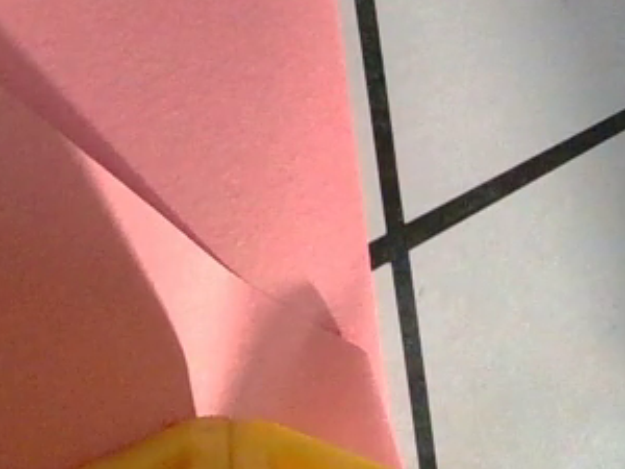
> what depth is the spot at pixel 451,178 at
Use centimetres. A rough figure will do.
13 cm
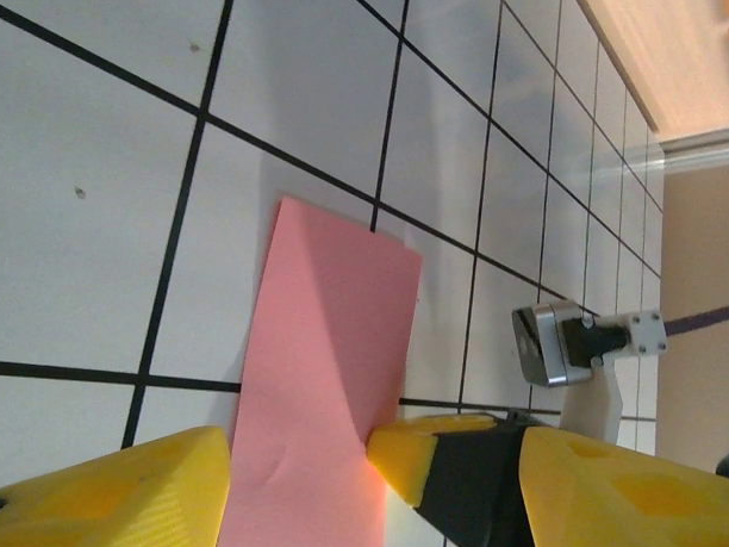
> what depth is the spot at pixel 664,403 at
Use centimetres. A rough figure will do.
69 cm
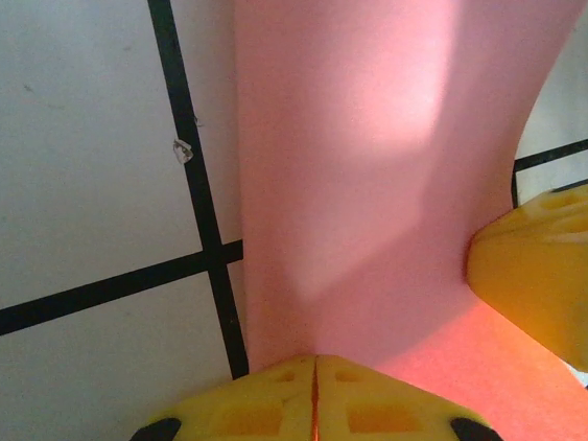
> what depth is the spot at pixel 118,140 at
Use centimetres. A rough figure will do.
7 cm
